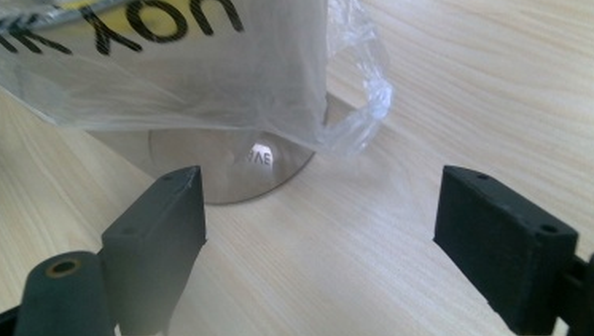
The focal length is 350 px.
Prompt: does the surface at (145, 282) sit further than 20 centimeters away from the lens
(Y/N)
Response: N

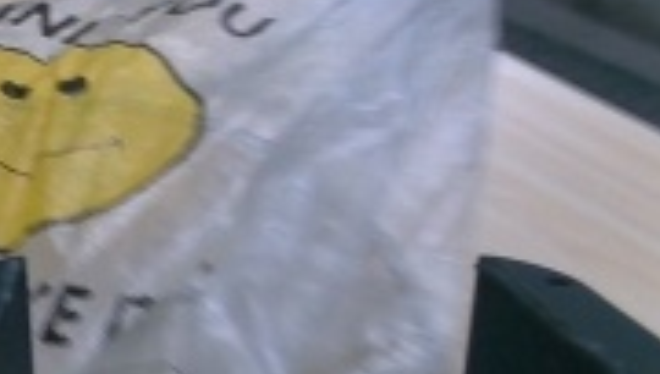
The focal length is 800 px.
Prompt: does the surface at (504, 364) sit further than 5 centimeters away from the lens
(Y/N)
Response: Y

